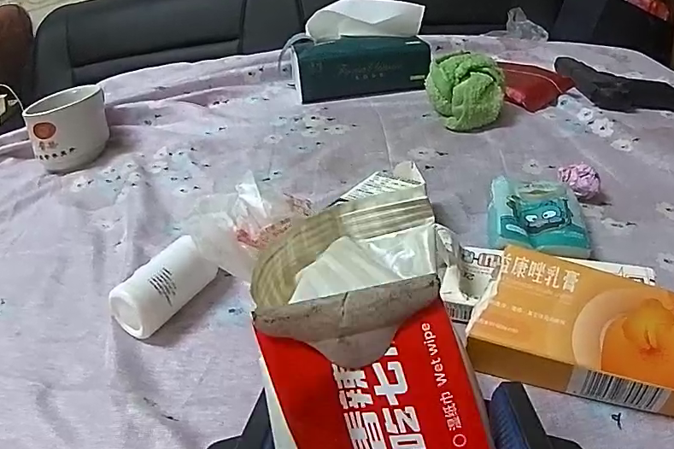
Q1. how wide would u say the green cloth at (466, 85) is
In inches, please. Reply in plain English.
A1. 2.8 in, roughly.

